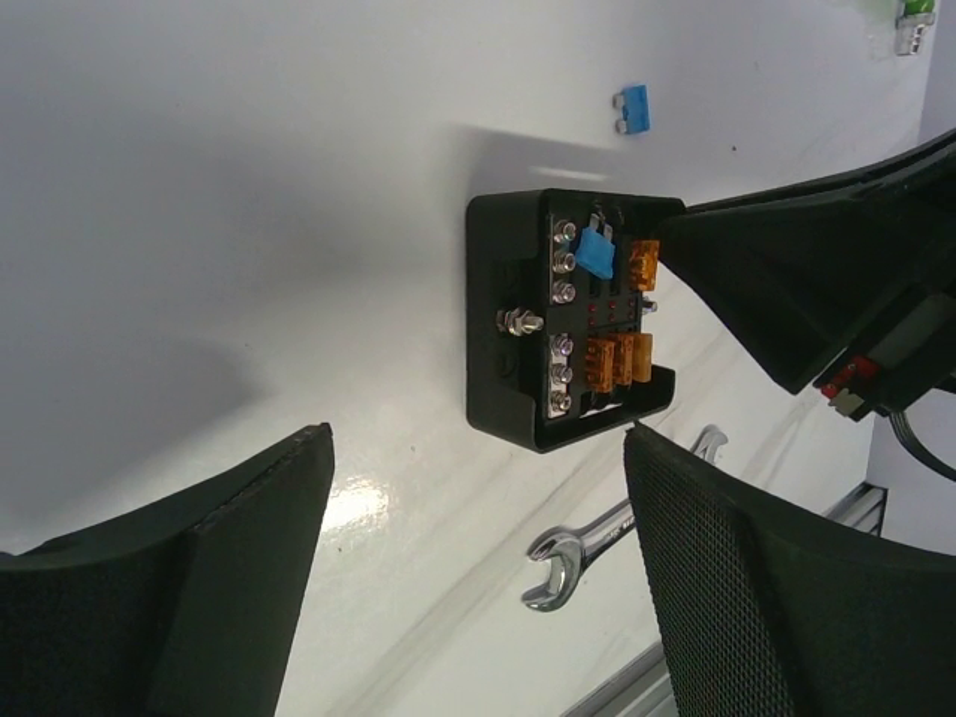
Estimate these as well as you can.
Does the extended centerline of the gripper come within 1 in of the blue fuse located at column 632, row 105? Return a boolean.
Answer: false
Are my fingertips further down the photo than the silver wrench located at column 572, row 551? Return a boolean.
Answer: False.
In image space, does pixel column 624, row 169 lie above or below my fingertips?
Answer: Pixel column 624, row 169 appears above the fingertips in the photo.
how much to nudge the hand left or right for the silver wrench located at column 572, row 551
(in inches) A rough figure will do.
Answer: Measured left/right from the fingertips, the silver wrench located at column 572, row 551 sits 2 in right.
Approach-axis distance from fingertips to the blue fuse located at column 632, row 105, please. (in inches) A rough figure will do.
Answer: The gripper's remaining advance to be level with the blue fuse located at column 632, row 105 is 6 in.
